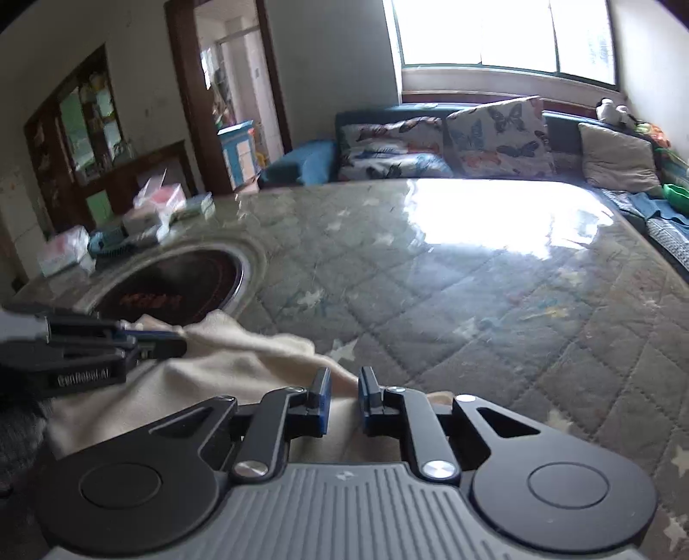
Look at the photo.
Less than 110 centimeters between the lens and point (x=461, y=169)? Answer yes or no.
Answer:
No
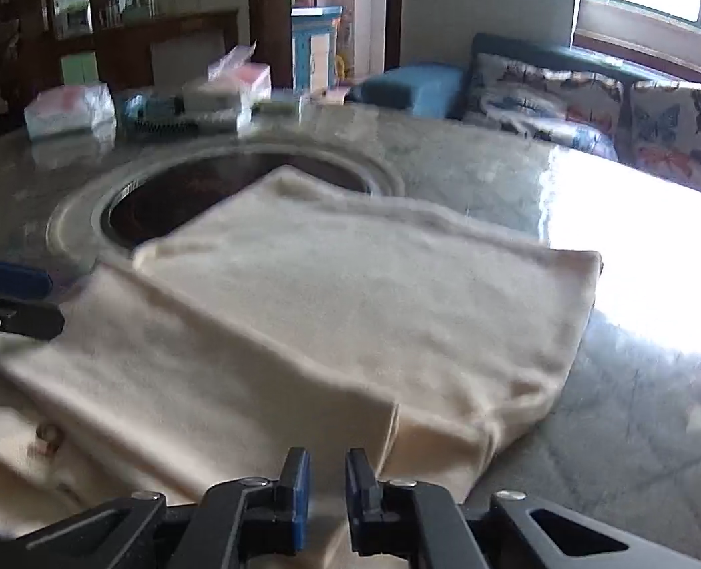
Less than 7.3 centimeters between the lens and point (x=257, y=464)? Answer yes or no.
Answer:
No
